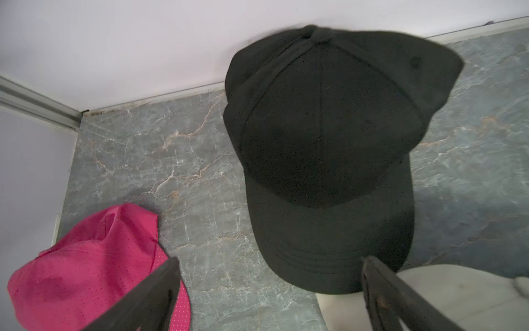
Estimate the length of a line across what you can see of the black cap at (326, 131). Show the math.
Real size ≈ 22.4 cm
Edge pixels: (283, 279), (355, 32)
Size in the image = √((355 − 283)² + (279 − 32)²) = 257 px
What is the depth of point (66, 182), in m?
0.358
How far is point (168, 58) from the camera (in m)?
0.285
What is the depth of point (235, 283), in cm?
23.2
